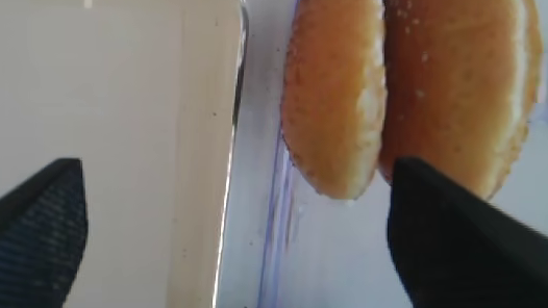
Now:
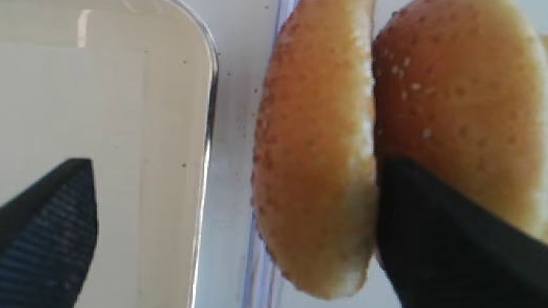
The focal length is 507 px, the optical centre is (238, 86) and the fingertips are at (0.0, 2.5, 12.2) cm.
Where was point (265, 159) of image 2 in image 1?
[294, 77]
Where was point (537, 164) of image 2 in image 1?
[510, 73]
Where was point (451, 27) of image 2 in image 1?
out of view
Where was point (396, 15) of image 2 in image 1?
out of view
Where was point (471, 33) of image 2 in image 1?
out of view
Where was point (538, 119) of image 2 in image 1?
[512, 38]
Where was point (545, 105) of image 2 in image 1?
[518, 27]
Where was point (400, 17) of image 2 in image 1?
out of view
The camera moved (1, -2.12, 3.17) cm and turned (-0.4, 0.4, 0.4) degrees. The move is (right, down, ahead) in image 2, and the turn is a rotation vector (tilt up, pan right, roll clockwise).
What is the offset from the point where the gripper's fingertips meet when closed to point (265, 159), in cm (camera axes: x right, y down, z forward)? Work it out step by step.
In image 1: (294, 77)
Lens distortion: small
Corrected for the turn = (294, 77) rotated by (0.4, -0.4, -0.4) degrees = (290, 73)
Disparity in y = 73 − 159 = -86 px
Pixels from centre = 73 − 86 = -13 px
Depth = (focal length × move down − pixels from centre × move ahead) ÷ disparity = (507 × (-2.12) − (-13) × 3.17) ÷ (-86) = (-1074.84 − (-41.21)) ÷ (-86) = -1033.63 ÷ (-86) = 12.0 cm
Right of the camera = (x − centre x) × depth ÷ focal length = (265 − 238) × 12.0 ÷ 507 = 0.6 cm
Down from the camera = (y − centre y) × depth ÷ focal length = (159 − 86) × 12.0 ÷ 507 = 1.7 cm
From the fingertips = (right, down, depth) − fingertips = (0.6, 1.7, 12.0) − (0.0, 2.5, 12.2) = (0.6, -0.8, -0.2) cm
Between the fingers? yes
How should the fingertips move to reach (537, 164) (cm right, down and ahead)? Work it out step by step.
In image 1: (510, 73)
Lens distortion: small
Corrected for the turn = (510, 73) rotated by (0.4, -0.4, -0.4) degrees = (505, 68)
Disparity in y = 68 − 164 = -96 px
Pixels from centre = 68 − 86 = -18 px
Depth = (focal length × move down − pixels from centre × move ahead) ÷ disparity = (507 × (-2.12) − (-18) × 3.17) ÷ (-96) = (-1074.84 − (-57.06)) ÷ (-96) = -1017.78 ÷ (-96) = 10.6 cm
Right of the camera = (x − centre x) × depth ÷ focal length = (537 − 238) × 10.6 ÷ 507 = 6.3 cm
Down from the camera = (y − centre y) × depth ÷ focal length = (164 − 86) × 10.6 ÷ 507 = 1.6 cm
From the fingertips = (right, down, depth) − fingertips = (6.3, 1.6, 10.6) − (0.0, 2.5, 12.2) = (6.3, -0.9, -1.6) cm
Between the fingers? no
